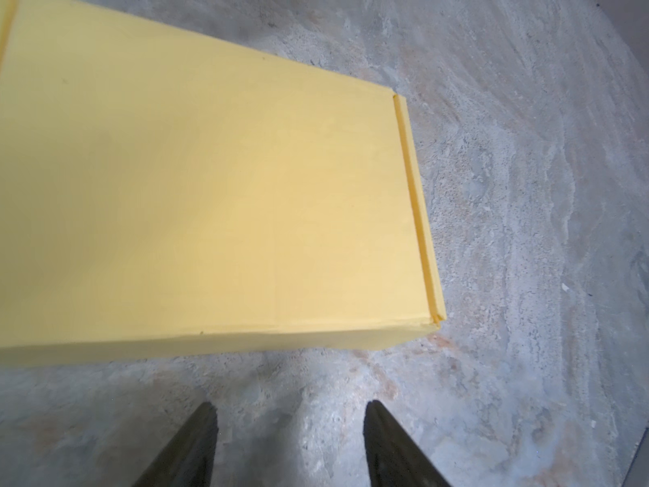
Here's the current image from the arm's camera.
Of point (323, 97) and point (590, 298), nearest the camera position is point (323, 97).
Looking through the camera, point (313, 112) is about 4.7 in away.
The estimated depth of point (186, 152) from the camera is 3.6 in.
